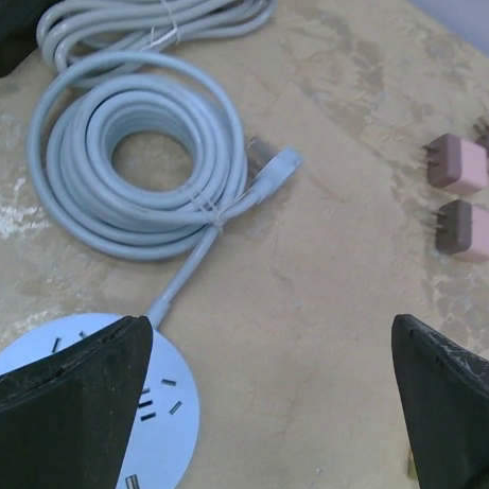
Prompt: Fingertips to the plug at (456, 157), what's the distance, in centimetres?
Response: 28.8

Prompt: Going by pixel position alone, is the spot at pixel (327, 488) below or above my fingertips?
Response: below

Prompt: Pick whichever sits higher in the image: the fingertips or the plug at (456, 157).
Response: the plug at (456, 157)

